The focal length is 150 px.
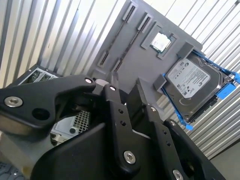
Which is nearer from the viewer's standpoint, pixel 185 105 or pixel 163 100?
pixel 185 105

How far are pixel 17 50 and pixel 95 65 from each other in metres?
0.18

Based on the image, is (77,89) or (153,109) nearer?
(77,89)

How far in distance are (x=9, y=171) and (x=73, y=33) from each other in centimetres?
39.5

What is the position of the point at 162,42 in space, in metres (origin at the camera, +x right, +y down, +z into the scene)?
(0.095, -0.105, 0.326)

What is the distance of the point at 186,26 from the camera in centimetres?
32.6

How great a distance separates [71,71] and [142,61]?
17.4 cm

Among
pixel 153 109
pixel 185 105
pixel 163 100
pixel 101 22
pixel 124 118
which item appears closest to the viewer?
pixel 124 118

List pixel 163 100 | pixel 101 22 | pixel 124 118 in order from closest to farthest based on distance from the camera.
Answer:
1. pixel 124 118
2. pixel 101 22
3. pixel 163 100

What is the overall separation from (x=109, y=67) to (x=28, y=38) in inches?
7.47

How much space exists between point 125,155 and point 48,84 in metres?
0.06

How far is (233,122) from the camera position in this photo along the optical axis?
48.9 centimetres

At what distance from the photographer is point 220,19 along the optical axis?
323 mm

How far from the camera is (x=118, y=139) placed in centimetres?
6.8

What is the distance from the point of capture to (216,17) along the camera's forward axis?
321 mm

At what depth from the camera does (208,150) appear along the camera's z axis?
1.837 ft

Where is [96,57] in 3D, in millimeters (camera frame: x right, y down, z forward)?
(-54, -77, 349)

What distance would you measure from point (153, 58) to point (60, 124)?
9.76 inches

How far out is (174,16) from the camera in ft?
1.03

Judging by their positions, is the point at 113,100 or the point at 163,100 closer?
the point at 113,100

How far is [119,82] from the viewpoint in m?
0.38

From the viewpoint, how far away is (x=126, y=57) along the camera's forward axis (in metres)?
0.35

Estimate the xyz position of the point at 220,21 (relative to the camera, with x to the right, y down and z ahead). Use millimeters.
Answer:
(225, -152, 325)
